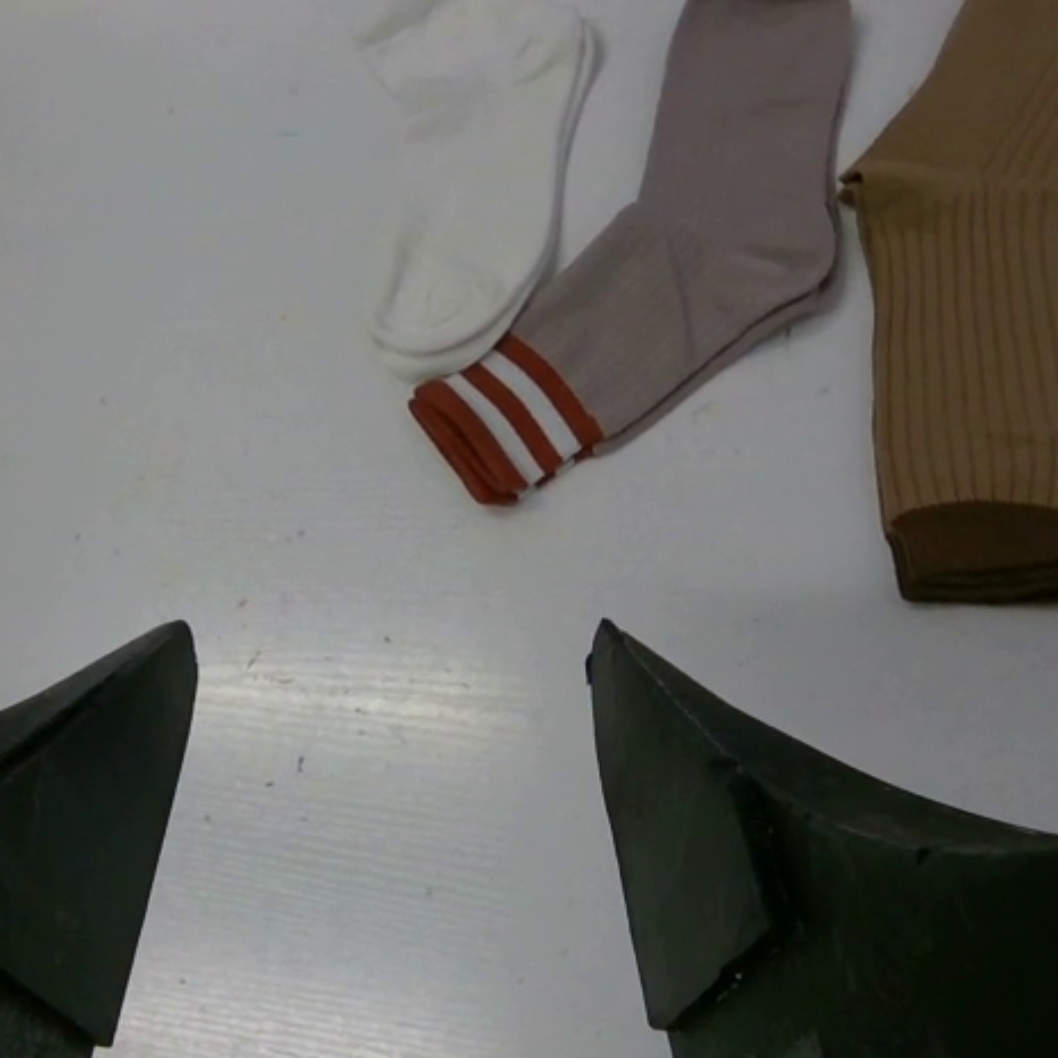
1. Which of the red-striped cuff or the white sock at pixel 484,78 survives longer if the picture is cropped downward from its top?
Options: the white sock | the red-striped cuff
the red-striped cuff
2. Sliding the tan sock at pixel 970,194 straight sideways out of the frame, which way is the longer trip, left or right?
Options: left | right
left
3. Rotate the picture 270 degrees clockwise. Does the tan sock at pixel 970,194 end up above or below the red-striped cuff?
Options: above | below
above
